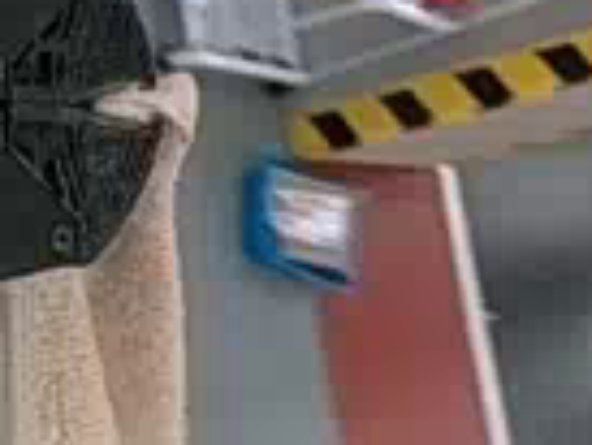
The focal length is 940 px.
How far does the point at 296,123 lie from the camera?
2.181 m

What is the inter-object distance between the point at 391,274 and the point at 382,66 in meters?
0.682

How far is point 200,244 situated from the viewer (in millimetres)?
1886

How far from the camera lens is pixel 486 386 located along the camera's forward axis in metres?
2.893

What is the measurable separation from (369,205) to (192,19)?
0.841m

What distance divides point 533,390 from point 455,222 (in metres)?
0.729

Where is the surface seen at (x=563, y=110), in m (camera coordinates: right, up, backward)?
(0.628, 0.260, -2.128)

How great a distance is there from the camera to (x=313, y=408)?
2.105 metres

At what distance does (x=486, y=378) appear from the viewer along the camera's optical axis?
114.27 inches

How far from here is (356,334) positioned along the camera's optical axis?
231.9cm

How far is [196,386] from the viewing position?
1791mm

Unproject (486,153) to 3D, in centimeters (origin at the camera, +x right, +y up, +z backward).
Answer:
(54.0, 19.4, -261.6)

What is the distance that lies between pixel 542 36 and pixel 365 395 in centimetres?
96.6

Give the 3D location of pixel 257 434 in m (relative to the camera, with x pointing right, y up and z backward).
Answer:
(-0.065, -0.406, -1.925)

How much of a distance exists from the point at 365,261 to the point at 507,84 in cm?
69.6

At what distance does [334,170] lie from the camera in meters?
2.424

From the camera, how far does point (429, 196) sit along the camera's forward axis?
9.309 ft
